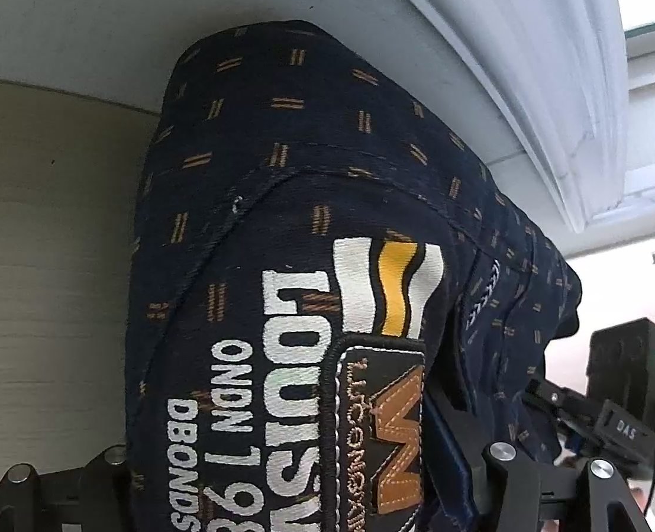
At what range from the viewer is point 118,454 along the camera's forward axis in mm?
73

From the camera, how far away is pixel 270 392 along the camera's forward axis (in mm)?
64

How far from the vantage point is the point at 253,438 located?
6.1 centimetres

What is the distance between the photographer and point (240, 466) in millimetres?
59

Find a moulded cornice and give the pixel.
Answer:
(509, 22)

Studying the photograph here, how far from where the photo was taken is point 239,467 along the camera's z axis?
5.9 centimetres

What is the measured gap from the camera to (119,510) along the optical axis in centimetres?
5.6

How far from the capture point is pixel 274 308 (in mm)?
69

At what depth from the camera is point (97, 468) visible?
0.214 feet

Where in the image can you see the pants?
[302, 241]
